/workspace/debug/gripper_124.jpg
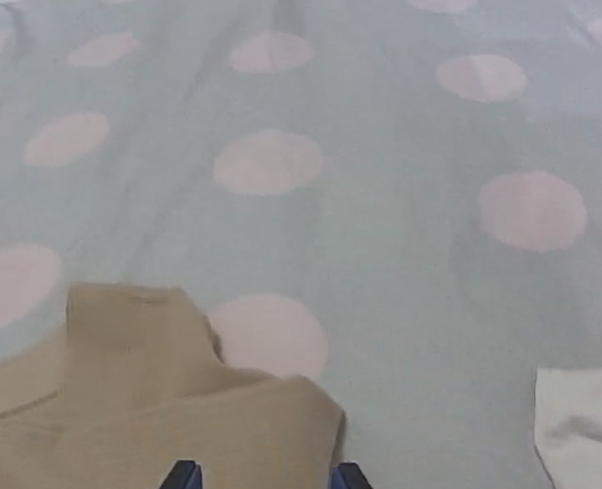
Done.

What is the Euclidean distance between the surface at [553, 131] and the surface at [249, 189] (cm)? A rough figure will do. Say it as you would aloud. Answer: Twenty-two centimetres.
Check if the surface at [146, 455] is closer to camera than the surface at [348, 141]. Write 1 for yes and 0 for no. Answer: 1
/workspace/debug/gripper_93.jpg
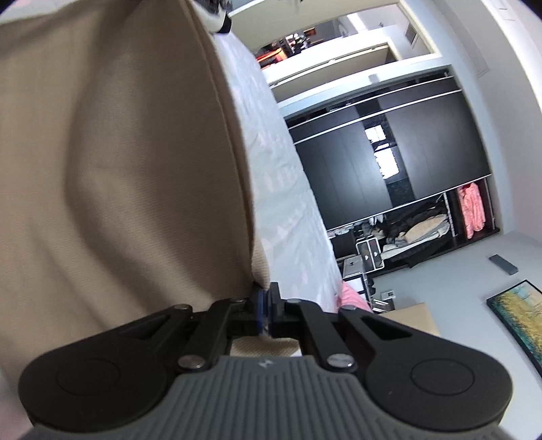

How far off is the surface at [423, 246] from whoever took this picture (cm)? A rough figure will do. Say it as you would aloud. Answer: Two hundred twenty centimetres.
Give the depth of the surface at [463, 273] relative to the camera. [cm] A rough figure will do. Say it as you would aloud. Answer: One hundred sixty-four centimetres.
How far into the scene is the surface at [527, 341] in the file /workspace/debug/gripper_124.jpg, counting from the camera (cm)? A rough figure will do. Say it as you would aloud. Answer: Thirty centimetres.
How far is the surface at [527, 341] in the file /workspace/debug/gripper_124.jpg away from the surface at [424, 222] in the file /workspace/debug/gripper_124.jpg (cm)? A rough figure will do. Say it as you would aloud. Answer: Ten centimetres.
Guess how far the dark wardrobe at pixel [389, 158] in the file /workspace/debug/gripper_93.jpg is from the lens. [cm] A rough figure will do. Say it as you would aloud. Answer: Two hundred twelve centimetres.
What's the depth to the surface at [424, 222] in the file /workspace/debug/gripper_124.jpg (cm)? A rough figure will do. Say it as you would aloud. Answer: Thirty-seven centimetres.
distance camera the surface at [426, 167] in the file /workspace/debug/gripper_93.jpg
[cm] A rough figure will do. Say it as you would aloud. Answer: Two hundred two centimetres.
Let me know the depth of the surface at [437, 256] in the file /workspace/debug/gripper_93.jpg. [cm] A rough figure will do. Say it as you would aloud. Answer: Two hundred fifteen centimetres.
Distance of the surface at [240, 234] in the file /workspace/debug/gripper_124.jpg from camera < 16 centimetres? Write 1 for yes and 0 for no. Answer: 0
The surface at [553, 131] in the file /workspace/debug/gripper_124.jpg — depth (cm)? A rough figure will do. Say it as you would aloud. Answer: Forty-one centimetres.
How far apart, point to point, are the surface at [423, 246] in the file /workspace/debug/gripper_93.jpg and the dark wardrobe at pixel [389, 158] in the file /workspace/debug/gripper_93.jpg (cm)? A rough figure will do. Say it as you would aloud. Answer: Ninety-four centimetres.
